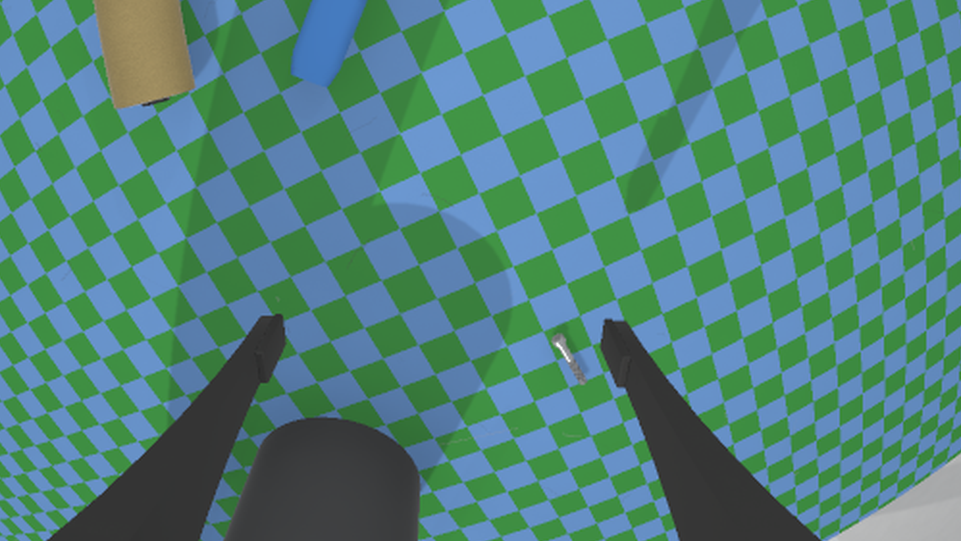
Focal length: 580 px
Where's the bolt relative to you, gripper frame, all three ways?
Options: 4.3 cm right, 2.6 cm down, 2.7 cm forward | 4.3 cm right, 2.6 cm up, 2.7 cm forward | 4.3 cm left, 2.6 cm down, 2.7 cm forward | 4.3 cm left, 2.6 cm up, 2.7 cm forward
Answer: 4.3 cm right, 2.6 cm down, 2.7 cm forward
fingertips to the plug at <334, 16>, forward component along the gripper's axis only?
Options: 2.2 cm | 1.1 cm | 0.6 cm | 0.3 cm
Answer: 2.2 cm
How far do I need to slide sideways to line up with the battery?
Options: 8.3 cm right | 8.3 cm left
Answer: 8.3 cm left
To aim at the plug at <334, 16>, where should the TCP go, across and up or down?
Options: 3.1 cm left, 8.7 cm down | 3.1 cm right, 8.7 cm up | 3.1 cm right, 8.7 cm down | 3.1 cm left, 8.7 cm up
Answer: 3.1 cm left, 8.7 cm up
